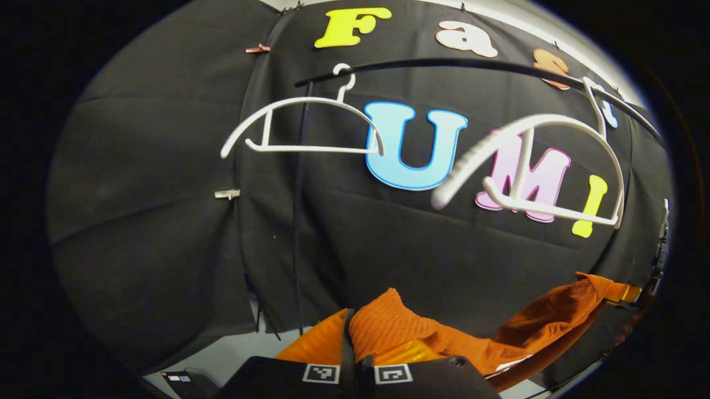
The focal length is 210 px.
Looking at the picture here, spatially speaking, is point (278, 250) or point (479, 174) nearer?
point (479, 174)

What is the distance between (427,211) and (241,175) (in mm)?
751

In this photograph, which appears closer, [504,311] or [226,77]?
[226,77]

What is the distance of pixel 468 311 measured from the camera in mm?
712

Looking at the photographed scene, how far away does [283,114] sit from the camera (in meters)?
0.74

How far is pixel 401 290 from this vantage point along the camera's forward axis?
0.79m

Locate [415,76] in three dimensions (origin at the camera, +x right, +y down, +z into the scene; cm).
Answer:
(20.1, -48.2, 58.3)

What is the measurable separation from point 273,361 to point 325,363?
24 millimetres

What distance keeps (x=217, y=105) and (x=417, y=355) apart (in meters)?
0.93

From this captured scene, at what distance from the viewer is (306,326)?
974 mm

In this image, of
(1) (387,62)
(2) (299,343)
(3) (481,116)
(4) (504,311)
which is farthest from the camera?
(4) (504,311)

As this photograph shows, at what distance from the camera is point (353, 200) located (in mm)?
749

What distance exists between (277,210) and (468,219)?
0.75 m

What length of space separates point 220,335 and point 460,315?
1.26 m

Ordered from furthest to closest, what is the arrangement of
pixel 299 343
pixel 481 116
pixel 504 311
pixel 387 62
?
pixel 504 311 → pixel 481 116 → pixel 387 62 → pixel 299 343

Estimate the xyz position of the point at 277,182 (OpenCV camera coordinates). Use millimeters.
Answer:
(-320, -83, 826)

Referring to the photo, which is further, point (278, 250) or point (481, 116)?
point (278, 250)

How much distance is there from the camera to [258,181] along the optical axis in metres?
0.82

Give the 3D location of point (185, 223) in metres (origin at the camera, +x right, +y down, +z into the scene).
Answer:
(-0.653, 0.088, 0.609)

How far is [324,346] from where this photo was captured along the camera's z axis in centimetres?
7.9

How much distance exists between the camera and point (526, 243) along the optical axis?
1.896ft

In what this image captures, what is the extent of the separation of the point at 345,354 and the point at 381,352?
0.055 ft

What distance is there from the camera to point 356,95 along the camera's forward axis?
0.66 meters
